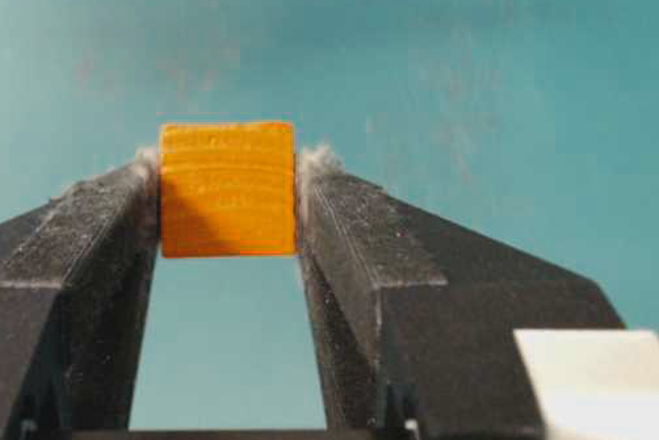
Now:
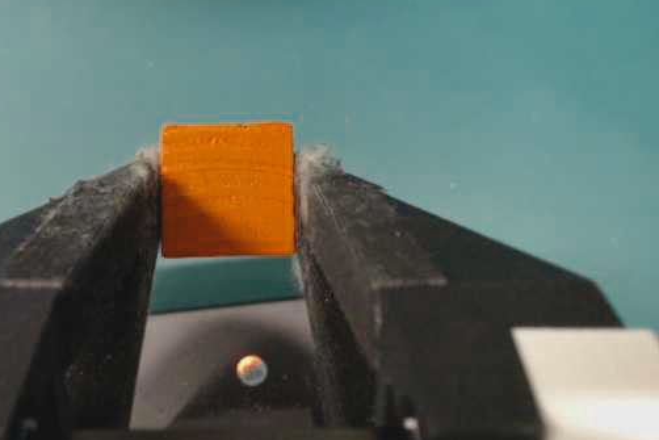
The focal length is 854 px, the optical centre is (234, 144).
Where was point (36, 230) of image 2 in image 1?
on the gripper
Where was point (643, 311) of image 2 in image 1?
out of view
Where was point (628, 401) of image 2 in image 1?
on the gripper
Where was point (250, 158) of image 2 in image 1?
moved
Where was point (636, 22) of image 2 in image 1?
out of view
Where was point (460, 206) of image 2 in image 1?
out of view
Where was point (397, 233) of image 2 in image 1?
on the gripper
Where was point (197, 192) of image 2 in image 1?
moved
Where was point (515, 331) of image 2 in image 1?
on the gripper
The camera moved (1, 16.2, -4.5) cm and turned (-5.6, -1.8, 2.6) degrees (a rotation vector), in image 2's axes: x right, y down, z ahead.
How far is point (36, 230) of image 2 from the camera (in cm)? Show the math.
Match in image 1: it moves with the camera, so can't triangulate
Estimated depth ≈ 10.9 cm
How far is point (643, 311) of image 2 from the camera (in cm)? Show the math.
Match in image 1: out of view, so can't triangulate
Estimated depth ≈ 32.7 cm
